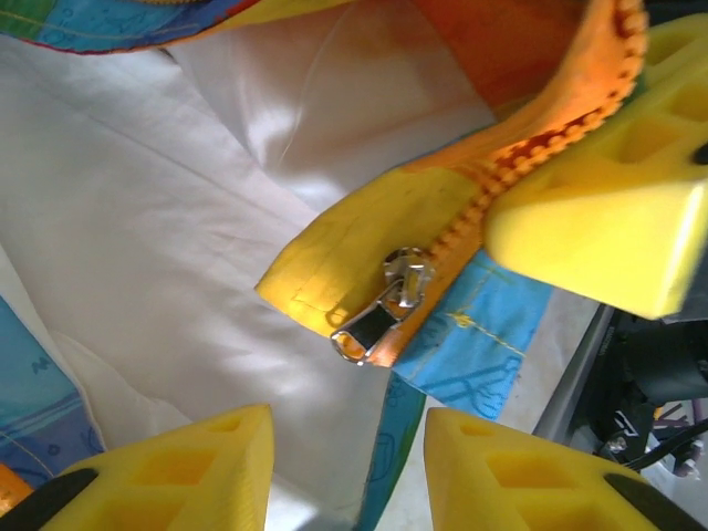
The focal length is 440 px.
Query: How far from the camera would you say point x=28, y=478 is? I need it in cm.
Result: Approx. 13.0 cm.
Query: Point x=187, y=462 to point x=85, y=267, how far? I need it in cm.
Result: Approx. 16.1 cm.
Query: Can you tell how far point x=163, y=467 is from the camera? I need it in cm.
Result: Approx. 7.2 cm.
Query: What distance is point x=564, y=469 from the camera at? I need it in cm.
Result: Approx. 6.6 cm.
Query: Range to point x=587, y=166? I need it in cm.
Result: Approx. 8.0 cm.
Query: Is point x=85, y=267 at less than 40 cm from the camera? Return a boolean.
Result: True
